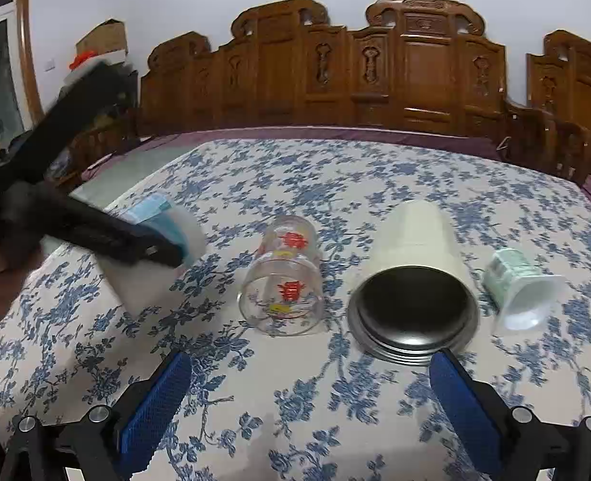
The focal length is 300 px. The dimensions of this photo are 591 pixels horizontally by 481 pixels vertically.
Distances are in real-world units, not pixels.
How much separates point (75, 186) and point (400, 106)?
1.909m

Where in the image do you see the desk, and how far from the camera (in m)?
(312,450), 0.154 m

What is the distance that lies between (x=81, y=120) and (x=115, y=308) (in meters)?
0.235

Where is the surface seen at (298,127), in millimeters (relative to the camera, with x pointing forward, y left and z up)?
(1265, -9, 508)

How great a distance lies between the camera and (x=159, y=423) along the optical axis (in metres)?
0.076

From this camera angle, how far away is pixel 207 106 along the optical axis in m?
1.517

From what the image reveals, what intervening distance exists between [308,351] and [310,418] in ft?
0.189

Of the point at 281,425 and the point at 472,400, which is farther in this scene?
the point at 281,425

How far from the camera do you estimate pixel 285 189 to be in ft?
1.534

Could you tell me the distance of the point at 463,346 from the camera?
0.170 m

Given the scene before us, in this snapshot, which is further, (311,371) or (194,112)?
(194,112)

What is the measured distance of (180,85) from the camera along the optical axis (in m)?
1.536

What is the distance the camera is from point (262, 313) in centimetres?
25.7

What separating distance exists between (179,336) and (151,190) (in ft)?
1.368

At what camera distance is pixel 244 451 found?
0.157m

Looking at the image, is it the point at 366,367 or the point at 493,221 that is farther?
the point at 493,221

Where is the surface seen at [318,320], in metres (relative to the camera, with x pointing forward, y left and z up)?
(0.245, -0.019, -0.068)

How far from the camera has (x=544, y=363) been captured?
0.546ft
